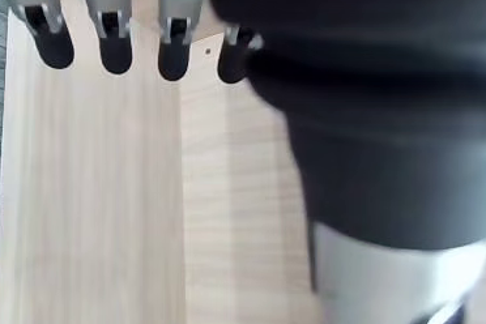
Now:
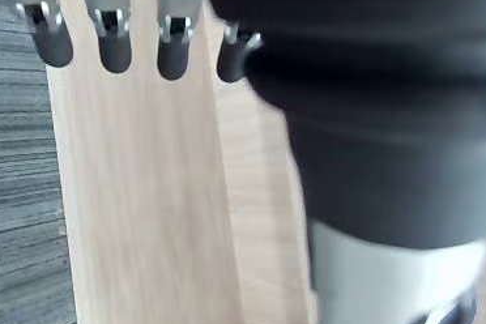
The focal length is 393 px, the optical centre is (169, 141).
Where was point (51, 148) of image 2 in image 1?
out of view
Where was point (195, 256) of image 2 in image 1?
out of view
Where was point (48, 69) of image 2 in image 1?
[7, 87]
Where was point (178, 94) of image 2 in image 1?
[146, 142]
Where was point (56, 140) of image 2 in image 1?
[1, 170]
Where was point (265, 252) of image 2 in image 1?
out of view
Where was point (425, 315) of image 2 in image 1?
on the gripper
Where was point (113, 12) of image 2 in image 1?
on the gripper
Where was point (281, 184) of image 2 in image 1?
[248, 254]
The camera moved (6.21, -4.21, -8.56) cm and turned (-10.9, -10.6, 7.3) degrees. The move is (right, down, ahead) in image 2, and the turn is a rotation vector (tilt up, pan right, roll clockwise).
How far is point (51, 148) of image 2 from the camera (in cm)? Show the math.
Match in image 1: out of view, so can't triangulate
Depth: about 66.0 cm
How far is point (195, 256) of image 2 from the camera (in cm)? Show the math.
Match in image 1: out of view, so can't triangulate
Depth: about 75.4 cm
